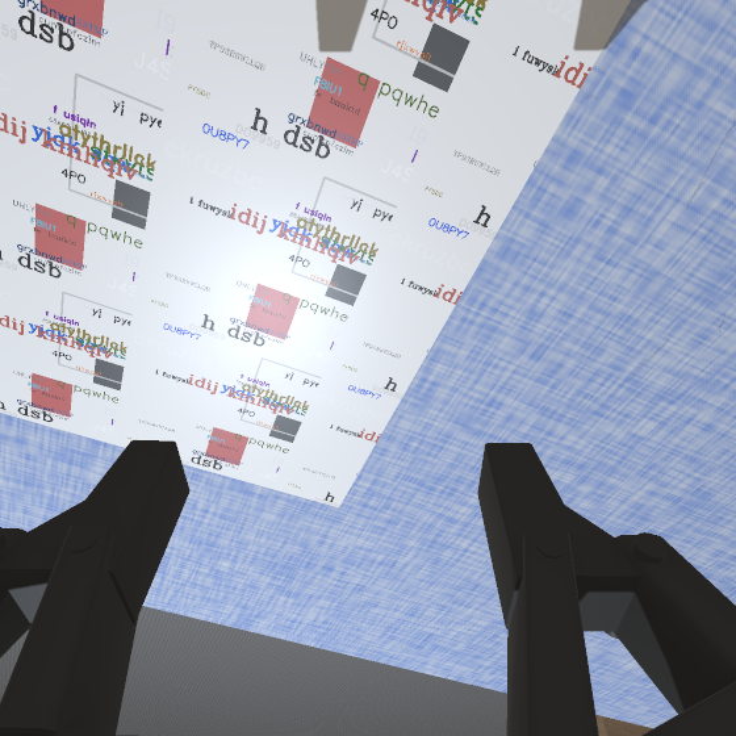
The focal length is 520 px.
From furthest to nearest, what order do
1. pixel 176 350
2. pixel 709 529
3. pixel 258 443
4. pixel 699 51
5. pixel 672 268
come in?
pixel 709 529 → pixel 258 443 → pixel 176 350 → pixel 672 268 → pixel 699 51

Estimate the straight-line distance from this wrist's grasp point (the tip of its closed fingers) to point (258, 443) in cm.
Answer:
16.5

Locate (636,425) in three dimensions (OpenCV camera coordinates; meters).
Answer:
(0.130, 0.028, 0.250)

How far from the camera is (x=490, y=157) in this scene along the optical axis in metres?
0.180

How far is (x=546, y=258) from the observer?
202 mm

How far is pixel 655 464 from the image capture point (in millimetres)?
266

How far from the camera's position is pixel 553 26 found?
0.517 feet

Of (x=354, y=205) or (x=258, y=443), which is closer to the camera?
(x=354, y=205)

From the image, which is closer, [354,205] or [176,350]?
[354,205]

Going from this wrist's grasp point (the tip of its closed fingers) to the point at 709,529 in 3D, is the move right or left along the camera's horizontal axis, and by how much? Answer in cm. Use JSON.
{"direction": "right", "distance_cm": 20.2}

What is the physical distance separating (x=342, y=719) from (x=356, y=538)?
80.56 inches

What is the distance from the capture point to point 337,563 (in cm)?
32.3

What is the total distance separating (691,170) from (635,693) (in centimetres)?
42.0

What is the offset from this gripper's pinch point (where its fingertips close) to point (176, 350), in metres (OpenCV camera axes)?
(-0.078, -0.029, 0.124)

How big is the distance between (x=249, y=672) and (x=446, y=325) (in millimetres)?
1893

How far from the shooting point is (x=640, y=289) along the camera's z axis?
8.20 inches

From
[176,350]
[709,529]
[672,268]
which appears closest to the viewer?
[672,268]

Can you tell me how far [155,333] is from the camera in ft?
0.742

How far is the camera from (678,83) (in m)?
0.166

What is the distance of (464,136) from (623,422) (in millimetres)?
157

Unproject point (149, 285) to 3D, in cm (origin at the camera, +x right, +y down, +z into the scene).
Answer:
(-9.0, -3.4, 21.3)

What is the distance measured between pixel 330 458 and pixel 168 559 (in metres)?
0.141

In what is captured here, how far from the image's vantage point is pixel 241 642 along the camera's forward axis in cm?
162.1

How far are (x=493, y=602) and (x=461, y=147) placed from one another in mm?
290

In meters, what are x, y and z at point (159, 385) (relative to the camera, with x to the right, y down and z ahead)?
(-0.098, 0.008, 0.243)

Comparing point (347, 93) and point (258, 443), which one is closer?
point (347, 93)
